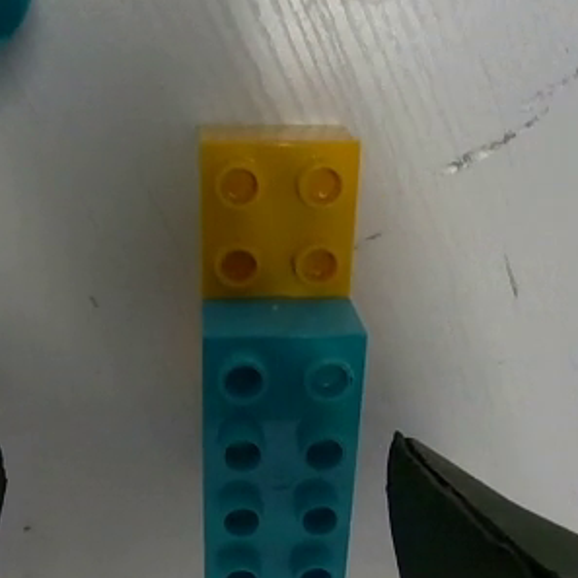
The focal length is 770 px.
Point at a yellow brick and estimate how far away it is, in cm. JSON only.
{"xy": [279, 187], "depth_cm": 15.0}
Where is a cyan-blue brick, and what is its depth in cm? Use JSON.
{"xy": [285, 359], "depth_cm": 14.6}
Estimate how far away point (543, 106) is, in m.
0.16
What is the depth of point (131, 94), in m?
0.16
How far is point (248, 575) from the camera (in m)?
0.17
